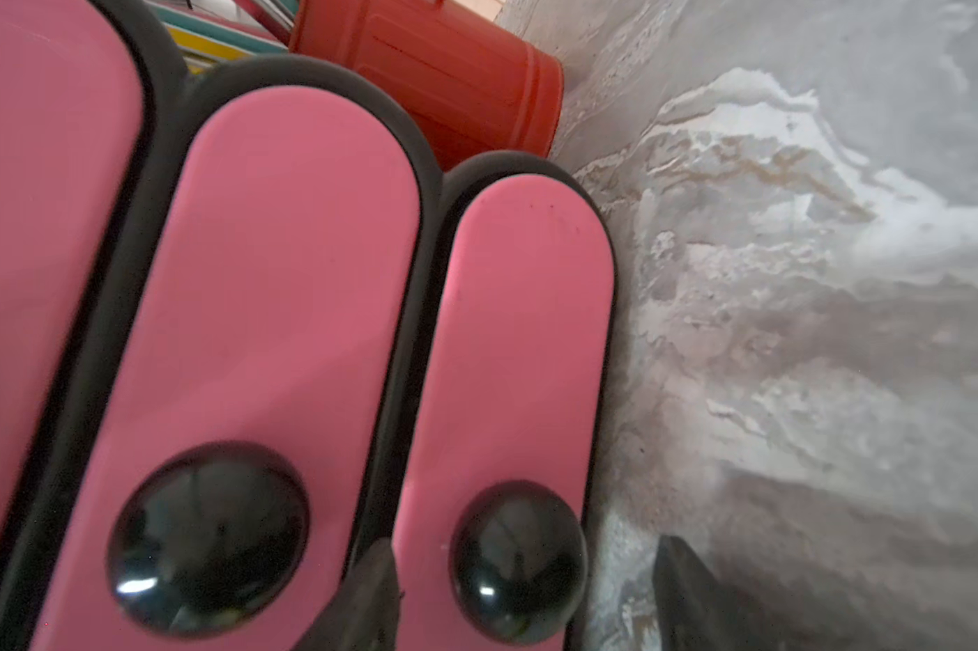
Q: The black knob at (518, 542) less wide than 0.7 in? Reply YES or NO.
A: NO.
Q: How far back from the lens is the black knob at (518, 542)? Report lengths in inches. Use a full sentence.
A: The camera sees the black knob at (518, 542) at a depth of 4.1 in.
